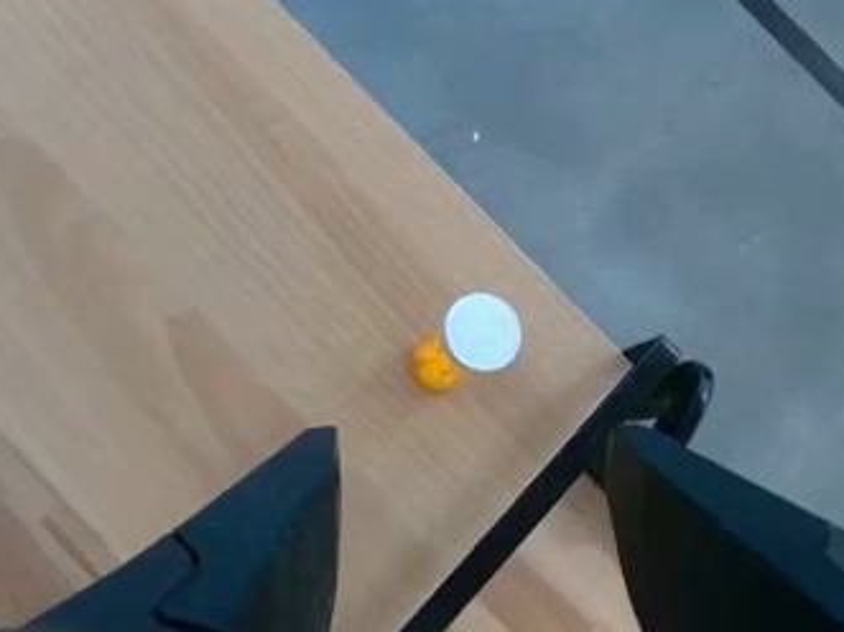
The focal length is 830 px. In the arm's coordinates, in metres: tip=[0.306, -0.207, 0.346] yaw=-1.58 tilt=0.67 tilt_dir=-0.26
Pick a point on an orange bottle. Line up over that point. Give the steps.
Orange bottle: at (455, 342)
Spot straight below the gripper: (328, 526)
Error right in the picture ≈ 0.033 m
Error up in the picture ≈ 0.056 m
Picture right, in the arm's axes = (cos(yaw), sin(yaw)) = (cos(-1.58), sin(-1.58)) = (-0.009, -1.000)
Picture up, in the arm's axes = (-sin(yaw), cos(yaw)) = (1.000, -0.009)
Move = error right · picture right + error up · picture up = 0.033 · (-0.009, -1.000) + 0.056 · (1.000, -0.009) = (0.056, -0.034) m
Goal = tip + move = (0.306, -0.207) + (0.056, -0.034) = (0.362, -0.241) m
Distance to move = √(0.056² + (-0.034)²) = 0.066 m
Already lined up (within 0.02 m)? 0.066 ≥ 0.02, so no
